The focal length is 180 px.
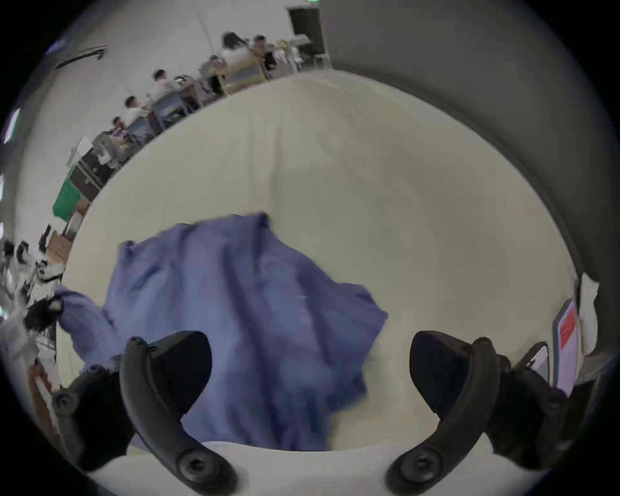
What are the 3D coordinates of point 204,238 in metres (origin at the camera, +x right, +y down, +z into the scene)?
(-0.112, -0.011, 0.175)

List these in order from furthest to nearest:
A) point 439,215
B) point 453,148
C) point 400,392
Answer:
point 453,148 → point 439,215 → point 400,392

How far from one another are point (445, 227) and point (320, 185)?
0.131 m

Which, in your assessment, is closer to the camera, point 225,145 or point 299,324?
point 299,324

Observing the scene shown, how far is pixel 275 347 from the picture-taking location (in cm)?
11.9

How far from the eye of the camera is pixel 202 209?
0.208 meters

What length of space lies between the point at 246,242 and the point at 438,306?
0.169 m

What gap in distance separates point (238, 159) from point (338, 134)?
0.155 m

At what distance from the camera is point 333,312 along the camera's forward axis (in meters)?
0.125

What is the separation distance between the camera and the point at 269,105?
359 mm

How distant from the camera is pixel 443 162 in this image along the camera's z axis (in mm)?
173

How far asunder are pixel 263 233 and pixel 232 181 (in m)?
0.110

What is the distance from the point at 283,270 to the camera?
0.145m

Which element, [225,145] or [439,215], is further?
[225,145]

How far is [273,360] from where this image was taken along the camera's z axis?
115 mm

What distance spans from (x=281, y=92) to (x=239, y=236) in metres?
0.503

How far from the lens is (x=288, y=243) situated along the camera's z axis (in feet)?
0.519

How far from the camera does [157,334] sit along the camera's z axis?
0.130m

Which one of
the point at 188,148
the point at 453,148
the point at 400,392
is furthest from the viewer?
the point at 188,148

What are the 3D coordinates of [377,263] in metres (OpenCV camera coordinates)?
(0.052, 0.012, 0.135)

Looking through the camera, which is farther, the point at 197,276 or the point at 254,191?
the point at 254,191

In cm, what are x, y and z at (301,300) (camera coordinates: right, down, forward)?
(-0.6, 3.8, 13.0)

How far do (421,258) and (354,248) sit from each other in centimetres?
5.6
